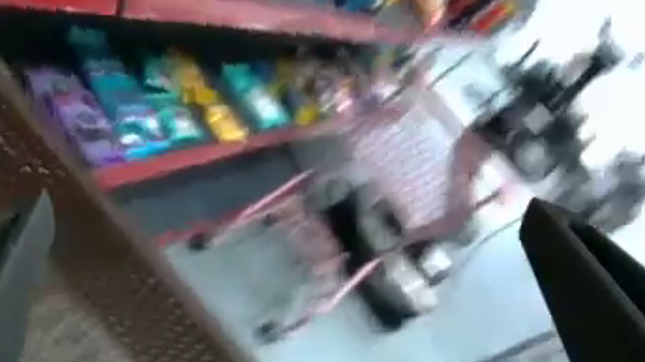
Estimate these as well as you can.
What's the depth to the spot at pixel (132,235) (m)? 0.459 m
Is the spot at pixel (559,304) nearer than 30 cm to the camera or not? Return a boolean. True
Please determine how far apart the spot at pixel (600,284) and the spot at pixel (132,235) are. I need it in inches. 15.9 in
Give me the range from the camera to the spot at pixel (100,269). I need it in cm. 46.2 cm
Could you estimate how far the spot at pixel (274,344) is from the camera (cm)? 175.2 cm
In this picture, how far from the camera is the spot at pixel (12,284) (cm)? 9.3 cm
